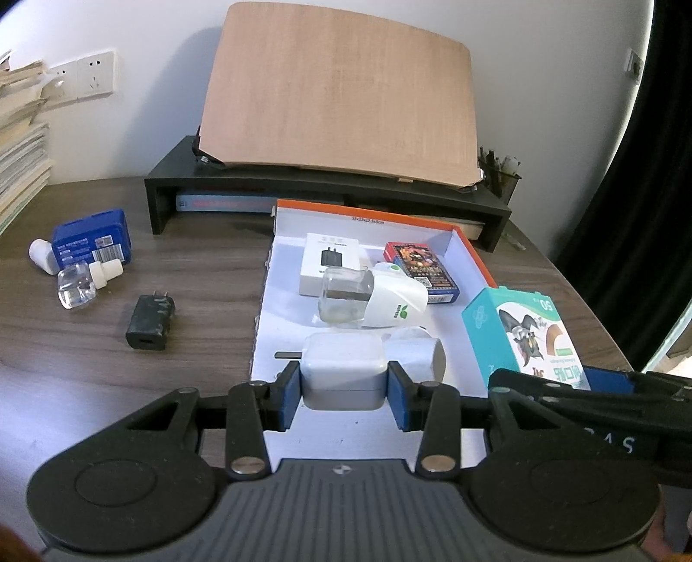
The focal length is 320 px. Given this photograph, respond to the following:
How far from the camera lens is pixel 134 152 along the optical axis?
45.1cm

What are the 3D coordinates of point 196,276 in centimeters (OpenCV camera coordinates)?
(-15.4, -2.0, 31.0)

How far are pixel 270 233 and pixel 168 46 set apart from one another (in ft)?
1.261

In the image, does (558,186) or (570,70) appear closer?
(570,70)

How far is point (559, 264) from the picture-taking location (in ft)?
2.514

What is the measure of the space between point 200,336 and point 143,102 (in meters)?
0.450

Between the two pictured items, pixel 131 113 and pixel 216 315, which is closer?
pixel 216 315

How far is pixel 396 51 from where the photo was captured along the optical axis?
1.215 feet

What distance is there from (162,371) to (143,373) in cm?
1.7

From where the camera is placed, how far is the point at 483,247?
46.8 centimetres

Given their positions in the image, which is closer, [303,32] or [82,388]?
[82,388]

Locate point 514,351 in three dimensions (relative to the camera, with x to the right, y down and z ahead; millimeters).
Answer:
(91, 30, 156)

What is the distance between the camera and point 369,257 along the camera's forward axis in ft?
1.243

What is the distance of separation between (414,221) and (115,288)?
35.1cm

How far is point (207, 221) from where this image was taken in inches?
15.32

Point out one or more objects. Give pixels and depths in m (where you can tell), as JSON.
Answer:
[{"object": "white charger block", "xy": [342, 367], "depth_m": 0.137}, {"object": "open orange-rimmed white box", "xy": [472, 253], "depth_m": 0.353}, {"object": "clear cap", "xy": [372, 298]}, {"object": "clear bottle", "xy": [78, 290]}, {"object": "black plug adapter", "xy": [151, 322], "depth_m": 0.227}, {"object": "black shelf riser", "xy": [328, 183], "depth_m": 0.352}]

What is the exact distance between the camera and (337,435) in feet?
0.690

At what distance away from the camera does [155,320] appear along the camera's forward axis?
0.230m
